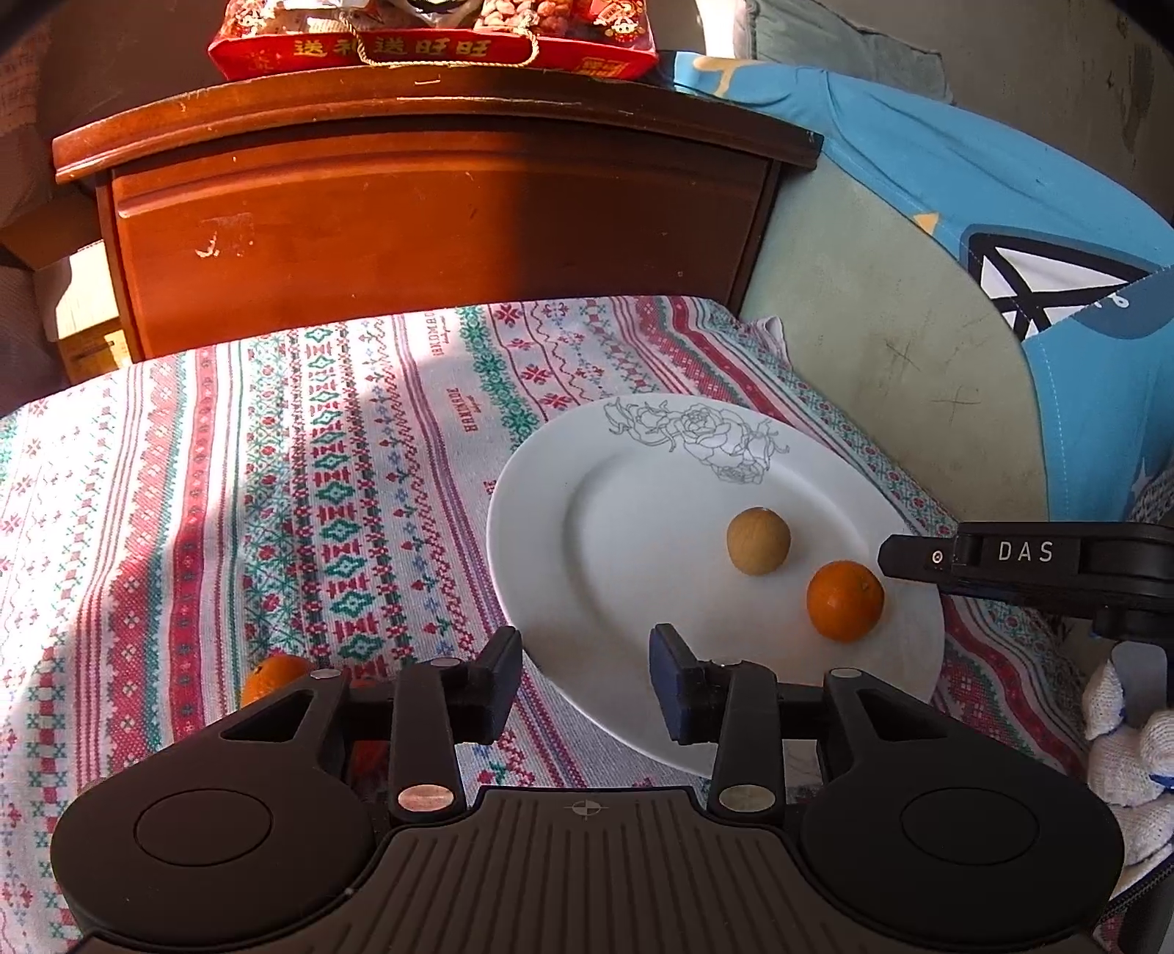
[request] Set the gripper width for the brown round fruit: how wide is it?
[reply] 0.028 meters
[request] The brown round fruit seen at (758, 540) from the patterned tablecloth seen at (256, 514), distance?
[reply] 0.210 meters
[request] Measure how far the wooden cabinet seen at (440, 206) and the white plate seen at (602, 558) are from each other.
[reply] 0.226 meters
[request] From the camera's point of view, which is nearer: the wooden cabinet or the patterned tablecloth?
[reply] the patterned tablecloth
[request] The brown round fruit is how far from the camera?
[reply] 0.214 meters
